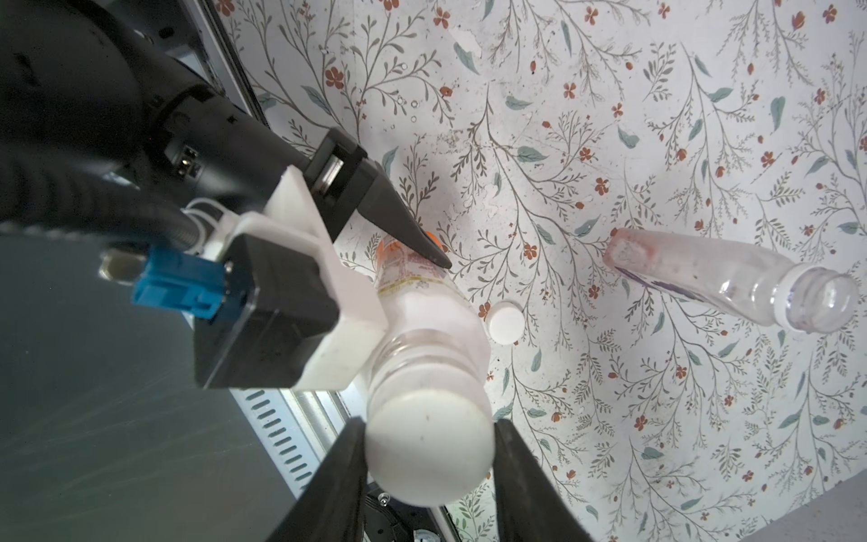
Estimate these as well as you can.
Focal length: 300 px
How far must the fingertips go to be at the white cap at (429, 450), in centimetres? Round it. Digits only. 1
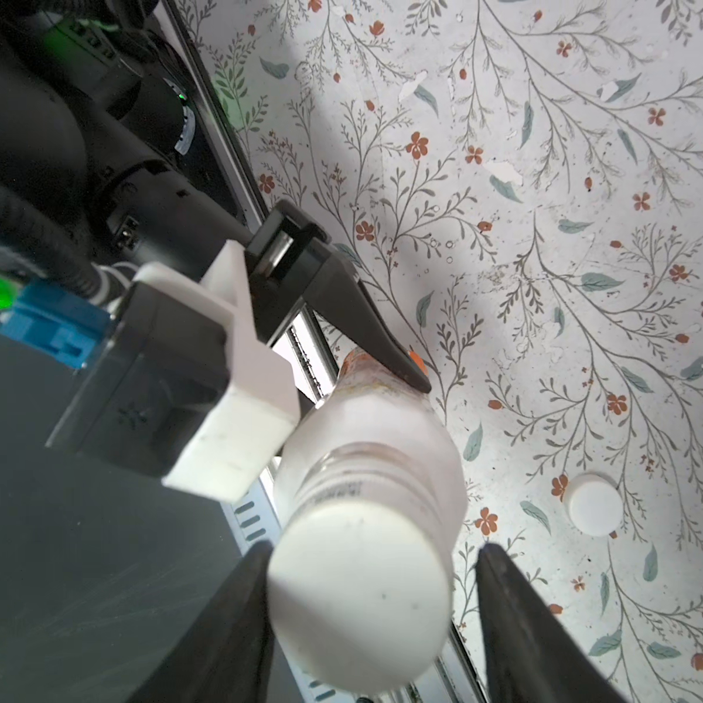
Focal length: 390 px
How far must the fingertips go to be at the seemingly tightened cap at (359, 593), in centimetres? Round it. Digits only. 2
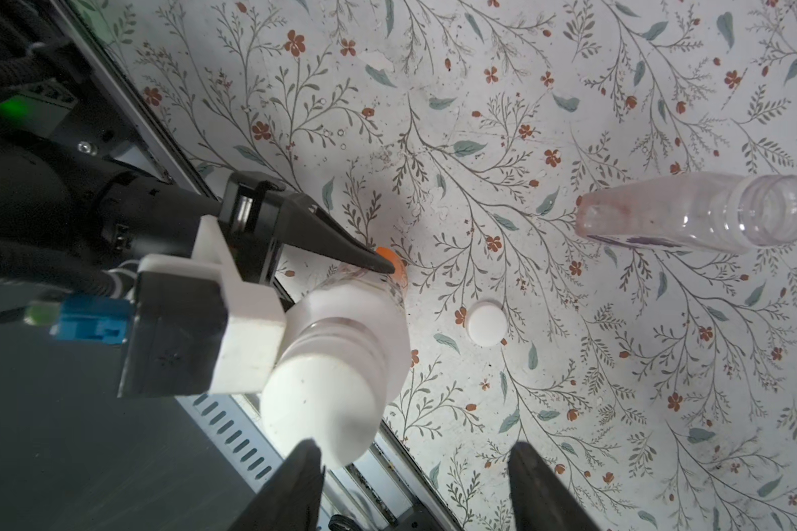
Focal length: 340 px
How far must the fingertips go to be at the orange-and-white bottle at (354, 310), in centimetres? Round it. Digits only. 8
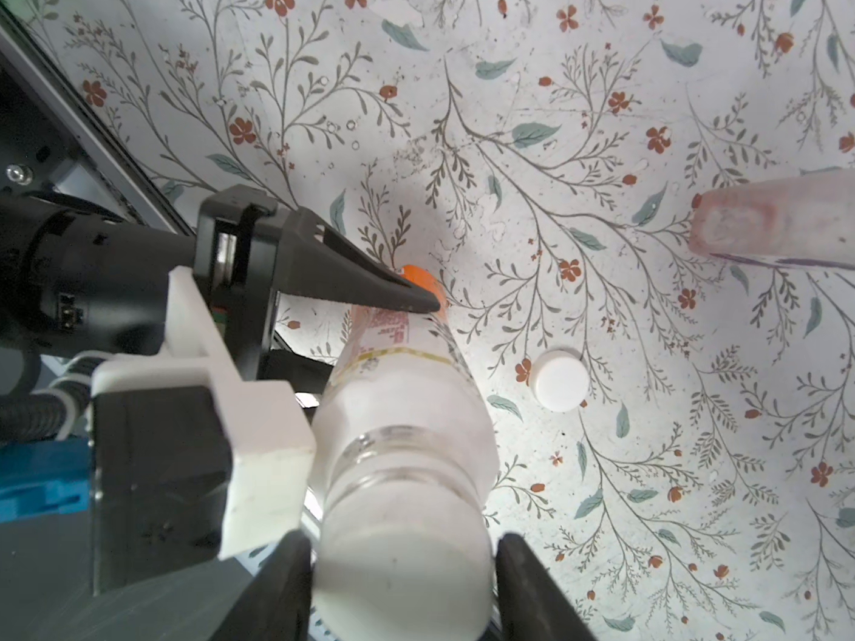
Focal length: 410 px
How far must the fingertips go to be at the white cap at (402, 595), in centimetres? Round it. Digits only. 1
